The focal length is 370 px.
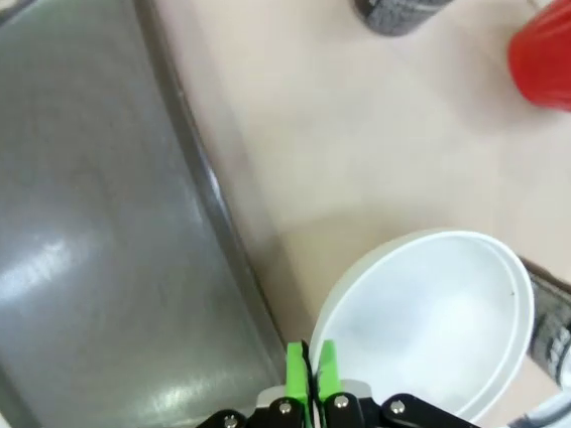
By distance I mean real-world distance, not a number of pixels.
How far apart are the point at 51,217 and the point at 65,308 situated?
0.07 m

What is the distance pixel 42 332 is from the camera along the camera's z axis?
0.728 ft

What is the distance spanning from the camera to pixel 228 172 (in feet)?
0.72

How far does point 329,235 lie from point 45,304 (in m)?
0.21

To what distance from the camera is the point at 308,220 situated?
0.23 m

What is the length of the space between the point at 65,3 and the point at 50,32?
2.2cm

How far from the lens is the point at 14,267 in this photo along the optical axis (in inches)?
8.23

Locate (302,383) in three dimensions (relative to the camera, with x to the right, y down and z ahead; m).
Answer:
(0.005, 0.054, 0.108)

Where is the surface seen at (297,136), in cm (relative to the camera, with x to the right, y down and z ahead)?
(0.7, -4.7, 21.9)

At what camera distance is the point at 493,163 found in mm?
238

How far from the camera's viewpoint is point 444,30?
0.21m

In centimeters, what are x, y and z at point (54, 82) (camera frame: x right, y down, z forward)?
(-14.5, -8.5, 18.9)

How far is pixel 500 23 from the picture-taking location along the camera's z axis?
214mm

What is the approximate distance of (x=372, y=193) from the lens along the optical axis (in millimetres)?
234

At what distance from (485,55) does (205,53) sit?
0.19 metres

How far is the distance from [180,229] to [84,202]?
0.07 m

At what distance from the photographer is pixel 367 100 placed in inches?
8.61

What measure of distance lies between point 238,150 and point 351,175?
0.07 metres
